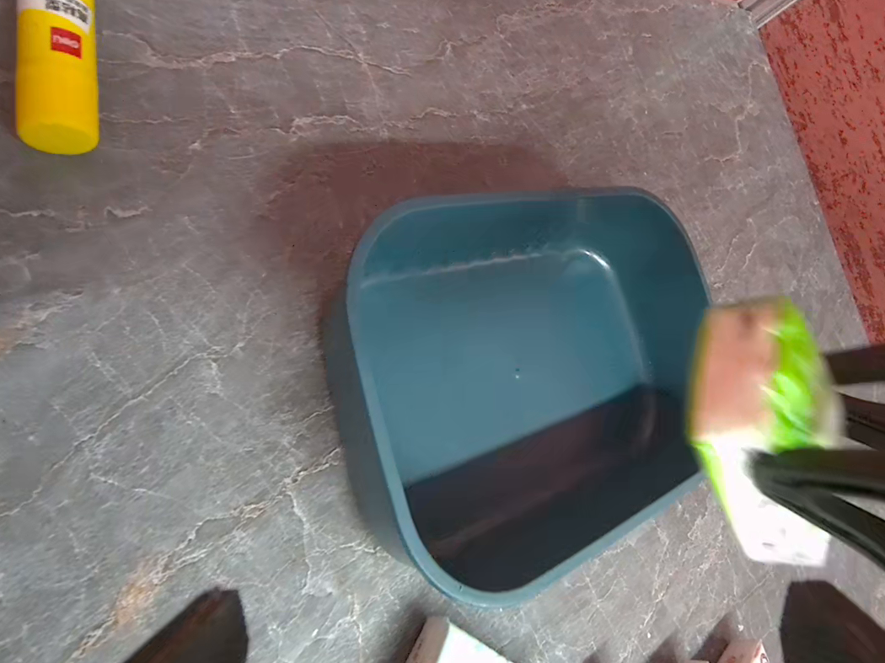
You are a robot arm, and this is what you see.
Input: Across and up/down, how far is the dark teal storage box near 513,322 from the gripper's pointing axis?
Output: Left: 0.1 centimeters, down: 8.3 centimeters
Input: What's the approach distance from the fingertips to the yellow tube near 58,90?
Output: Roughly 16.2 centimeters
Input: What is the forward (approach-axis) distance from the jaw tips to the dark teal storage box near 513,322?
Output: Roughly 23.7 centimeters
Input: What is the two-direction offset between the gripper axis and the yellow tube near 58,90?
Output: Left: 17.3 centimeters, up: 5.5 centimeters
